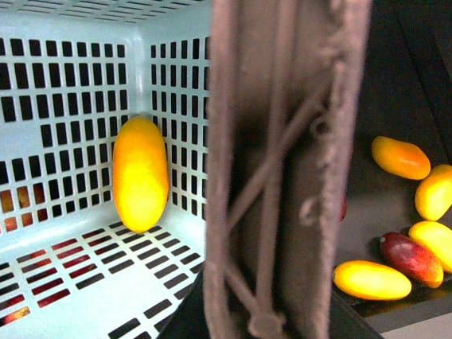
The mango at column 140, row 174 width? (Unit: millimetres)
The mango at column 140, row 174: about 53 millimetres.
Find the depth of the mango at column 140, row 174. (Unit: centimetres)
Roughly 29.7 centimetres.
